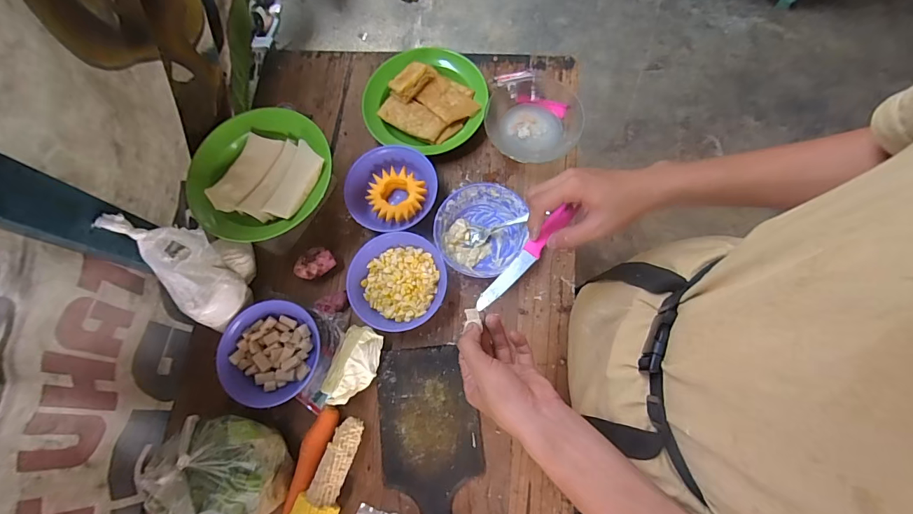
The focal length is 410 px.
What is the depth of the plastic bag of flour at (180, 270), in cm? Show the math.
Edges: (93, 225), (254, 276)
Physical size across the line of sight ≈ 23.0 cm
Apparent size = √((254 − 93)² + (276 − 225)²) = 169 px
Depth = focal length × physical size / apparent size = 410 × 23.0 / 169 = 55.8 cm
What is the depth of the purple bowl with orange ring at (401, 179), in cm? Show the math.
Edges: (343, 187), (438, 187)
Physical size across the line of sight ≈ 15.6 cm
Apparent size = 438 − 343 = 95 px
Depth = focal length × physical size / apparent size = 410 × 15.6 / 95 = 67.3 cm
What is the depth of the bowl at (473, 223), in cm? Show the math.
Edges: (481, 182), (481, 278)
Physical size across the line of sight ≈ 15.3 cm
Apparent size = 278 − 182 = 96 px
Depth = focal length × physical size / apparent size = 410 × 15.3 / 96 = 65.3 cm
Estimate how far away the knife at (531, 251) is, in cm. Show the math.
Edges: (571, 205), (479, 312)
Physical size across the line of sight ≈ 15.5 cm
Apparent size = √((571 − 479)² + (312 − 205)²) = 141 px
Depth = focal length × physical size / apparent size = 410 × 15.5 / 141 = 45.1 cm
